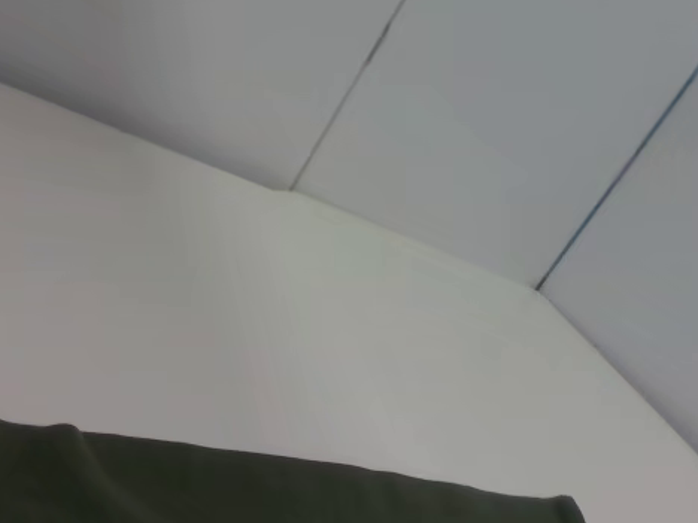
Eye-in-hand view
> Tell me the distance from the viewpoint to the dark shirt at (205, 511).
43.8 cm
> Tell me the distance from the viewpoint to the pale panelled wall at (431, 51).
96.5 cm
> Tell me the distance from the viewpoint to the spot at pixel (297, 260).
81.3 cm
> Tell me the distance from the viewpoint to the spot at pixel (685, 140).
111.7 cm
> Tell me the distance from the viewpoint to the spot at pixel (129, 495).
41.9 cm
